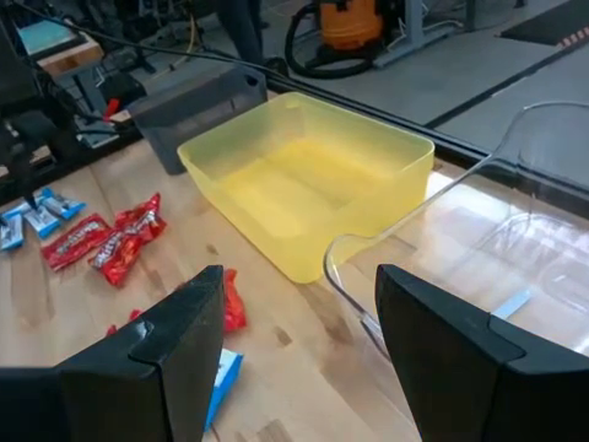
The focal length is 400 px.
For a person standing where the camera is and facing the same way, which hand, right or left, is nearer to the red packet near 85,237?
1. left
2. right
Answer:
1.
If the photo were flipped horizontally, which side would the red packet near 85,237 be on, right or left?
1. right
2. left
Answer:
1.
